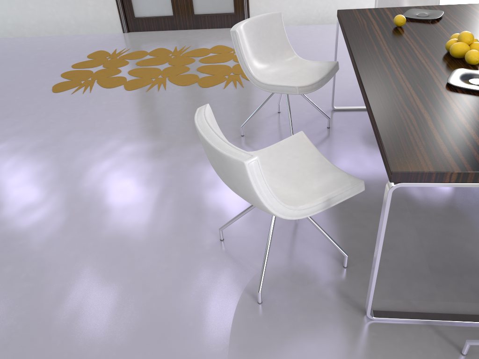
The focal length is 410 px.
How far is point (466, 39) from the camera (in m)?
2.043
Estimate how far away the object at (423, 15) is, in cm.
270.7
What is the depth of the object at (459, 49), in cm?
206.2
